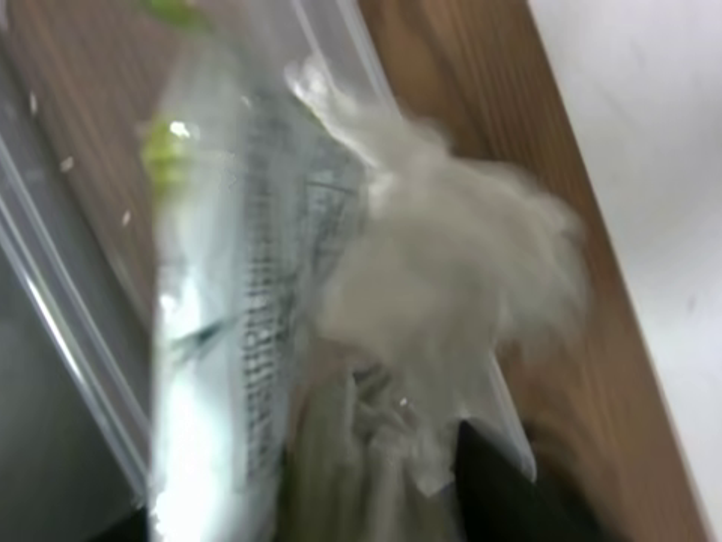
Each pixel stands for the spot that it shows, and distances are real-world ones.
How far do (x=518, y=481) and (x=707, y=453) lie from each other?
0.377m

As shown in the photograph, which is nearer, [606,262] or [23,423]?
[23,423]

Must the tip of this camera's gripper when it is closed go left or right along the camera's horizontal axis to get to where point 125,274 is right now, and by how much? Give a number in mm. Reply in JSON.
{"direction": "left", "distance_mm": 112}

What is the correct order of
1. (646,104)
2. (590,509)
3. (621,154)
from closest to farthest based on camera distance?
(646,104) → (621,154) → (590,509)

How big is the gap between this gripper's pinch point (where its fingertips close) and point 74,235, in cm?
19.5

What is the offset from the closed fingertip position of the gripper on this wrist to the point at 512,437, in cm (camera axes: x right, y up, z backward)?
(10.0, -7.3, -22.0)

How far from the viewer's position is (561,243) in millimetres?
331

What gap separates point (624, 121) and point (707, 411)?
8.12 inches

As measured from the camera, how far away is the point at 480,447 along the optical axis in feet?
0.261

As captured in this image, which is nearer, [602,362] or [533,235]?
[533,235]

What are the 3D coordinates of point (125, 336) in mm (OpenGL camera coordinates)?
(-116, -32, -236)

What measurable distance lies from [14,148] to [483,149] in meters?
0.254

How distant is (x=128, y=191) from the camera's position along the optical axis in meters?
0.236

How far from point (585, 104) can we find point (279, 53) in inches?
7.75

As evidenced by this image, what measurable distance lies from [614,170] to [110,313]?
12.25 inches

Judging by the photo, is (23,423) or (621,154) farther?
(621,154)

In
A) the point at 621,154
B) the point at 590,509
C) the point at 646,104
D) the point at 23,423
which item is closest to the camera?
the point at 23,423

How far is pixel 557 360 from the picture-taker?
33.1 centimetres

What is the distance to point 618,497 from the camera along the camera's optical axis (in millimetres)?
350

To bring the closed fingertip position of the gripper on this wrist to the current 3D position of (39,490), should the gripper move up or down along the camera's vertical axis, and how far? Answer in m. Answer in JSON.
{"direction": "down", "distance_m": 0.069}

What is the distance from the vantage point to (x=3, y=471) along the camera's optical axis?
8.59 inches

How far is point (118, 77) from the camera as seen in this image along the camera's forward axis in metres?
0.234

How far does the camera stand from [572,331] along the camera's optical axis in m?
0.336

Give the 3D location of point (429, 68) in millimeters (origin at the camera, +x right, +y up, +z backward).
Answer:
(41, 122, -296)

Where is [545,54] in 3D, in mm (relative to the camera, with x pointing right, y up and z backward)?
(122, 143, -325)

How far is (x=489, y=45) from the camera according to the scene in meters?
0.311

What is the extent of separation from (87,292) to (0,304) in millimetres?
36
